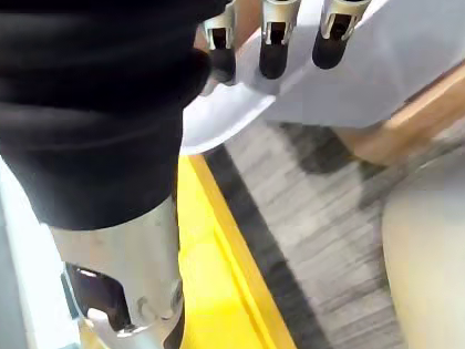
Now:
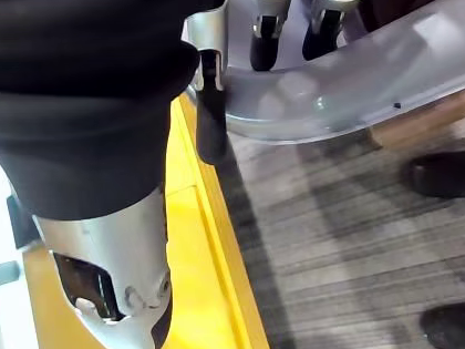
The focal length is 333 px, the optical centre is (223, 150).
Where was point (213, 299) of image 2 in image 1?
[247, 340]
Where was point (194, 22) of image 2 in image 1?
hidden
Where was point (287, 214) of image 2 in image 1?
[314, 249]
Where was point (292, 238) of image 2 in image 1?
[325, 272]
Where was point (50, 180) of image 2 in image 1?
on the gripper
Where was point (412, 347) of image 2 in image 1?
out of view
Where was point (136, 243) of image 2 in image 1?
on the gripper
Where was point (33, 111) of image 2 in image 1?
on the gripper
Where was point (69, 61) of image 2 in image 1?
on the gripper
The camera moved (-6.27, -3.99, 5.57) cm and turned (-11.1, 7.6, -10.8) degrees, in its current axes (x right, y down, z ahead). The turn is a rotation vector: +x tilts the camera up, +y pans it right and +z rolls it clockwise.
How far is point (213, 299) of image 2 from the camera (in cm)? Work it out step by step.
In image 1: (247, 340)
Lens distortion: small
With the camera's turn undone = (247, 340) rotated by (11.1, -7.6, 10.8) degrees = (175, 260)
Disparity in y = 260 - 299 = -39 px
Pixels from centre = 260 - 150 = 110 px
Depth = (focal length · move down - pixels from centre · move ahead) / disparity = (333 · (-3.99) - 110 · 5.57) / (-39) = (-1328.67 - 612.7) / (-39) = -1941.37 / (-39) = 49.8 cm
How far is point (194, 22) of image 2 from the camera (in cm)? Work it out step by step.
In image 1: hidden, so can't triangulate
Depth ≈ 12.1 cm
